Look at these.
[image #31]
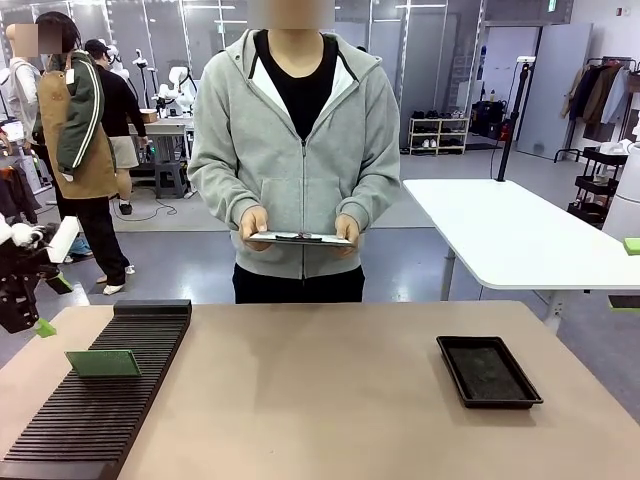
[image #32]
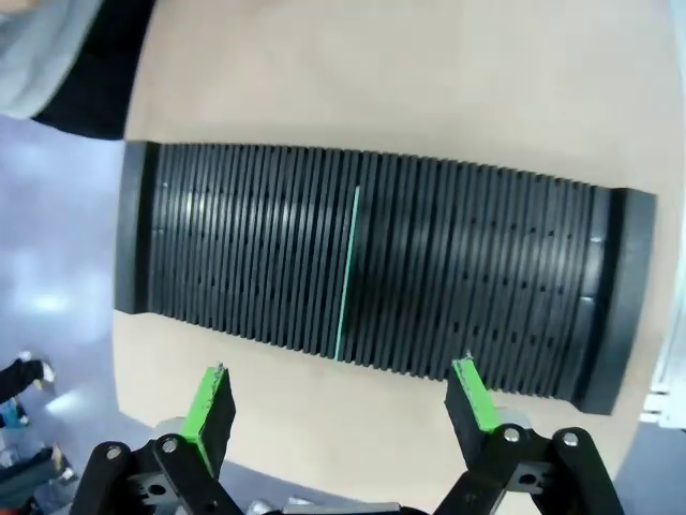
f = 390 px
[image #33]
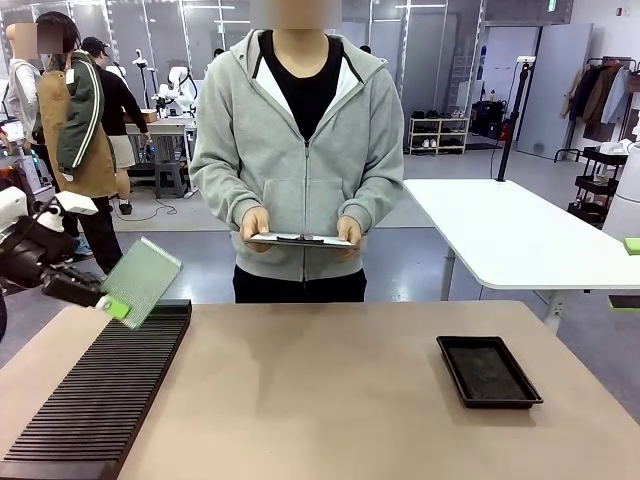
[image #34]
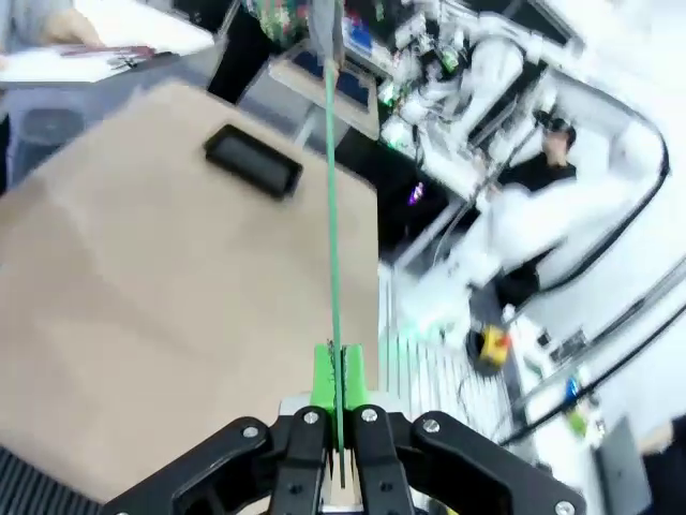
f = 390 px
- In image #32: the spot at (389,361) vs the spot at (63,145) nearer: The spot at (389,361).
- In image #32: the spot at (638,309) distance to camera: 9.3 inches.
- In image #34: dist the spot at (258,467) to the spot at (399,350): 31.4 inches.
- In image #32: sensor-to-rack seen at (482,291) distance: 11.4 inches.
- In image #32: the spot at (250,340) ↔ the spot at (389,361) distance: 5.4 inches.
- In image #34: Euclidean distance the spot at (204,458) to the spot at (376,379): 19.1 inches.
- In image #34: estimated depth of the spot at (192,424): 13.8 inches.
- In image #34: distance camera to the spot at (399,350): 34.0 inches.
